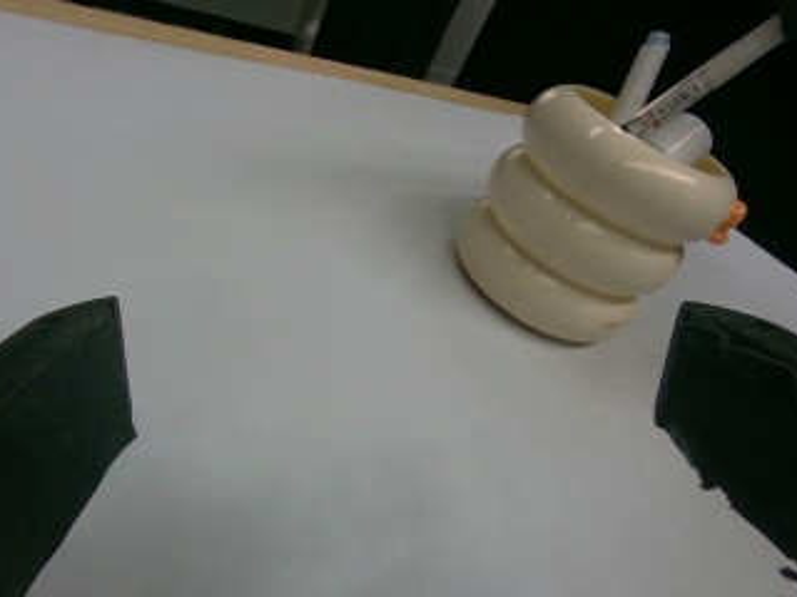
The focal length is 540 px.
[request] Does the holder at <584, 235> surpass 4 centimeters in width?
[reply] yes
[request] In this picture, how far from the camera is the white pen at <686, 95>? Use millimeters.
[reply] The depth is 248 millimeters.
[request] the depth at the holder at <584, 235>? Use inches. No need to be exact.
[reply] Around 9 inches.
